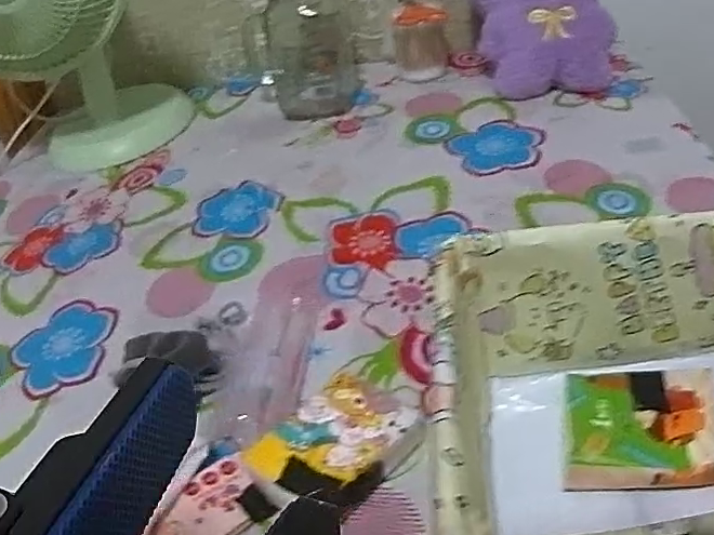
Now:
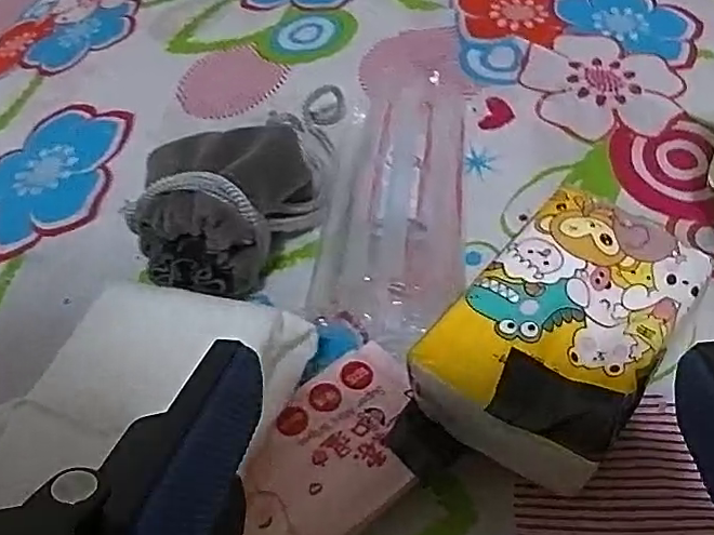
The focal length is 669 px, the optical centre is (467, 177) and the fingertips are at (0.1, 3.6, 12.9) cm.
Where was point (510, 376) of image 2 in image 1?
[288, 468]
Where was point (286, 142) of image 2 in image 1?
[199, 342]
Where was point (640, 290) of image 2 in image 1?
[372, 428]
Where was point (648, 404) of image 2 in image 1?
[382, 492]
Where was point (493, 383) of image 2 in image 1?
[279, 471]
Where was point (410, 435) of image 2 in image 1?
[249, 497]
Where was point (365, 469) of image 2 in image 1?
[225, 512]
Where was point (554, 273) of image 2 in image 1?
[323, 418]
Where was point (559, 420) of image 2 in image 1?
[315, 491]
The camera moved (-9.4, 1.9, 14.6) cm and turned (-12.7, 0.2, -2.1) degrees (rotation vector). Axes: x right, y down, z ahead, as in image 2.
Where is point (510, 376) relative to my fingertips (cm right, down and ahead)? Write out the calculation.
Match in image 1: (288, 468)
Lens distortion: too large to triangulate
Depth ≈ 14.6 cm
Right of the camera ≈ 1.0 cm
Down from the camera ≈ 4.5 cm
From the fingertips = (right, down, depth) - fingertips = (1.0, 4.5, 14.6) - (0.1, 3.6, 12.9) = (0.9, 0.9, 1.7) cm
Would closing now pinch that exact spot? maybe
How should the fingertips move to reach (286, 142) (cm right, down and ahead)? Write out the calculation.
Match in image 1: (199, 342)
Lens distortion: too large to triangulate
Depth ≈ 20.5 cm
Right of the camera ≈ -5.7 cm
Down from the camera ≈ -1.1 cm
From the fingertips = (right, down, depth) - fingertips = (-5.7, -1.1, 20.5) - (0.1, 3.6, 12.9) = (-5.8, -4.7, 7.6) cm
Would closing now pinch that exact spot? no
